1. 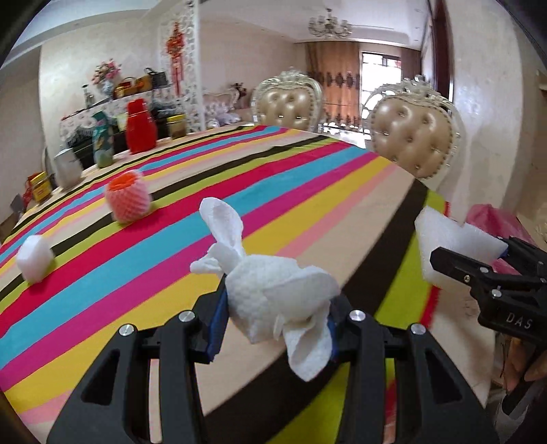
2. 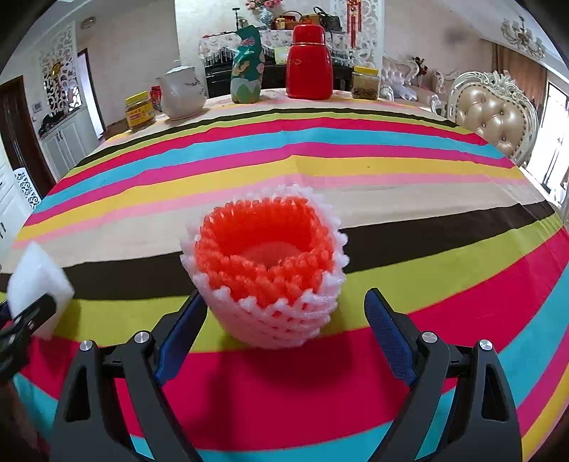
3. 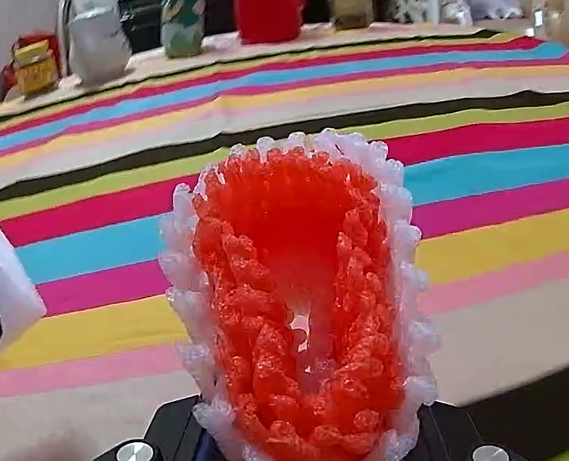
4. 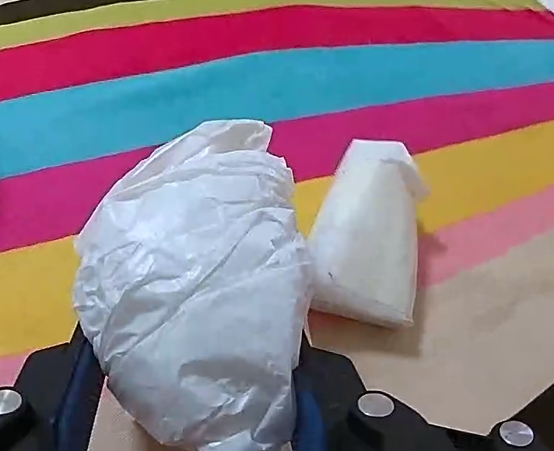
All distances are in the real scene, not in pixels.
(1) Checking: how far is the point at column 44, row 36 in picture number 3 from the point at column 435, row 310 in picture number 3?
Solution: 3.172 metres
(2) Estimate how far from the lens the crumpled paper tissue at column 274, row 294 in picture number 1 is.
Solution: 0.092 metres
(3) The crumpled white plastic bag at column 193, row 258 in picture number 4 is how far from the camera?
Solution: 0.095 metres
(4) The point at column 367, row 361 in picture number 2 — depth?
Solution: 0.112 metres
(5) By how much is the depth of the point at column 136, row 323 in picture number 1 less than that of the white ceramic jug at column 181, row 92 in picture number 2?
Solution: 0.257 metres
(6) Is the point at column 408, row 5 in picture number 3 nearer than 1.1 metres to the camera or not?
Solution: no
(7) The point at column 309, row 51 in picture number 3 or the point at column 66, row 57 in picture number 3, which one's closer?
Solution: the point at column 309, row 51 in picture number 3
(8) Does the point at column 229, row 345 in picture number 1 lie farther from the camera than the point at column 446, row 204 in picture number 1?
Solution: no
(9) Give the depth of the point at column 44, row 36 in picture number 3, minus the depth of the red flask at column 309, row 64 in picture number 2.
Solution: 2.176 metres
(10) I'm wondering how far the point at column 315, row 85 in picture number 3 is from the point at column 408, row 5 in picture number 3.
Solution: 2.243 metres
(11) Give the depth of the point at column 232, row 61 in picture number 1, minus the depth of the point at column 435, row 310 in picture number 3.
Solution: 2.746 metres
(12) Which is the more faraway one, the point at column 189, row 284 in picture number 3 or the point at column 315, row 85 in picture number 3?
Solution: the point at column 315, row 85 in picture number 3
